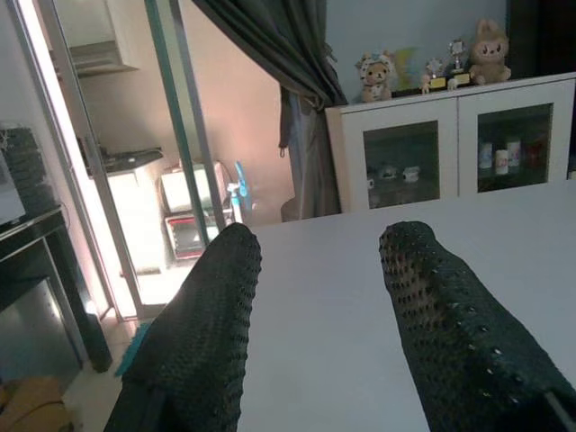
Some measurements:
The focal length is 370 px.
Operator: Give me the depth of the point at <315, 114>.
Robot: I'd say 55.5in.
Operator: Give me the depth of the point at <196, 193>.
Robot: I'd say 61.4in.
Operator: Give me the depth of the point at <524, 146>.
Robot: I'd say 45.5in.
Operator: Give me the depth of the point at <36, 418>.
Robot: I'd say 35.6in.
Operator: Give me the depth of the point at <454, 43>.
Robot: I'd say 51.1in.
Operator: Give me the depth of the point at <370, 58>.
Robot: I'd say 49.8in.
